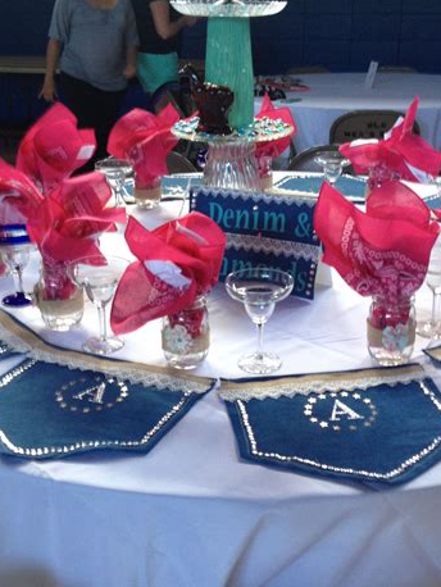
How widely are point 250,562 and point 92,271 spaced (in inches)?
21.6

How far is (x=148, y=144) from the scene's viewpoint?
191cm

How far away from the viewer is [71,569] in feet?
3.14

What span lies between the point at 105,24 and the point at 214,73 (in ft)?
8.81

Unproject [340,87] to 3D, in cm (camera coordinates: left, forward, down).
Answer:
(-69, 430, -118)

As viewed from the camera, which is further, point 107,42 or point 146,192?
point 107,42

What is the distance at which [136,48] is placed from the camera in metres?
4.44

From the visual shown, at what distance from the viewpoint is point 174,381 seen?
1.14 m

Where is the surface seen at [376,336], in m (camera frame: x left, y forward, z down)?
(-0.24, 1.19, 0.07)

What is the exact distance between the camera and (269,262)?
1394 mm

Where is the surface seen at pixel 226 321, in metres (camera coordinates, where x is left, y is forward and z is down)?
(-0.01, 1.34, 0.05)

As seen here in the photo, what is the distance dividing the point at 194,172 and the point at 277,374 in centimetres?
143

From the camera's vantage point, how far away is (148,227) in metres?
1.80

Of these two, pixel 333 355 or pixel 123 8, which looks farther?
pixel 123 8

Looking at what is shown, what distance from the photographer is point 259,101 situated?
3615 millimetres

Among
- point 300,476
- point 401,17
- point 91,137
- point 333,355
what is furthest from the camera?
point 401,17

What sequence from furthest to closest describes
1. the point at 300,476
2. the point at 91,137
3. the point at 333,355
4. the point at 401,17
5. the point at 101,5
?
the point at 401,17 > the point at 101,5 > the point at 91,137 > the point at 333,355 > the point at 300,476

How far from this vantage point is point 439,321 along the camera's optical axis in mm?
1318

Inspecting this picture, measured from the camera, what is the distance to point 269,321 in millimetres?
1351

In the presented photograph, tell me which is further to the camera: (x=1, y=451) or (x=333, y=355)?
(x=333, y=355)

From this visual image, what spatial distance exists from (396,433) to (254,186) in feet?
3.03

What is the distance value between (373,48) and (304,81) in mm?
2160

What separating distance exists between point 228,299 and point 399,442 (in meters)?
0.53
